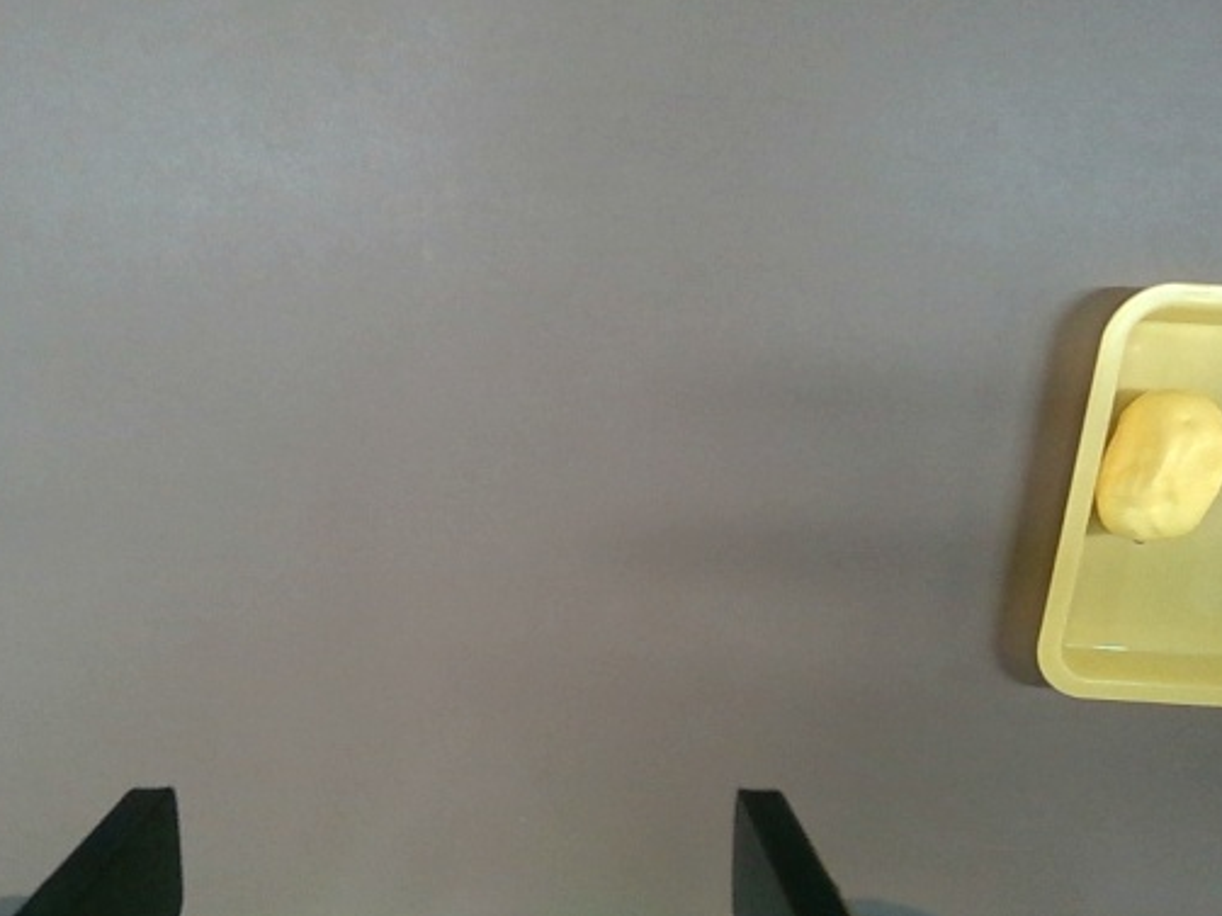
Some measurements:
The estimate for the length of the potato is 8.8 cm.
